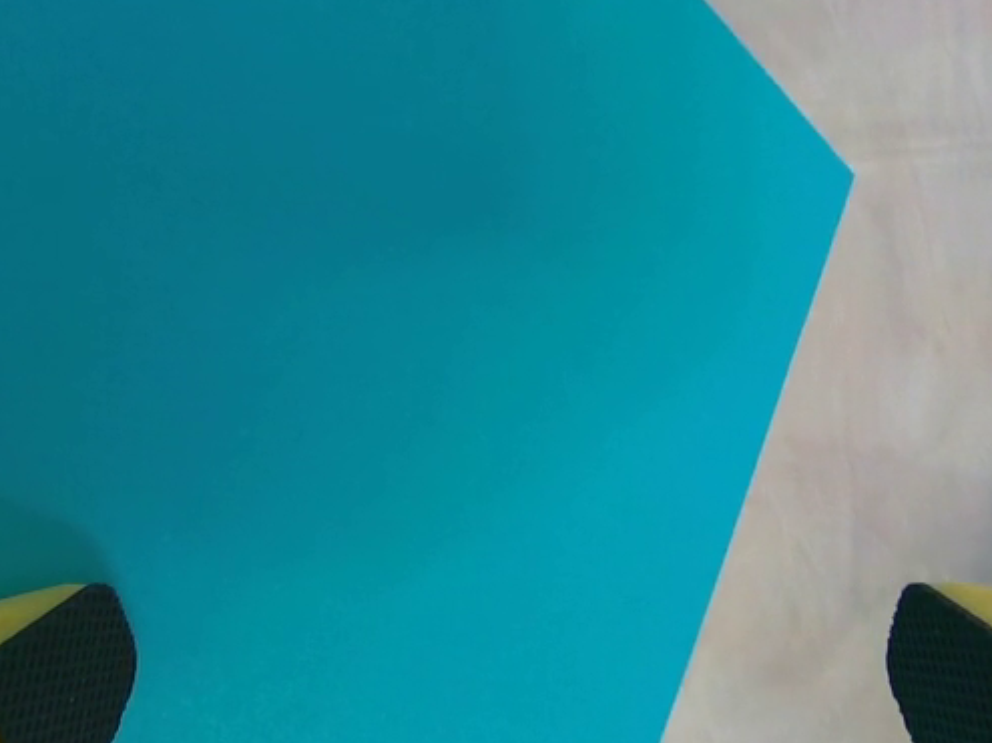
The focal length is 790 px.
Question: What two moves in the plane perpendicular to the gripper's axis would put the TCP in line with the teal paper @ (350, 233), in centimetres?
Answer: left by 2.1 centimetres and up by 3.7 centimetres

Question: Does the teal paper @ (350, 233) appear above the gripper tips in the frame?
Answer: yes

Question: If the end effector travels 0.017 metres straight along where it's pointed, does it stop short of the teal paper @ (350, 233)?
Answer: yes

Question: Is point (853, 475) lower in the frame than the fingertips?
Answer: no

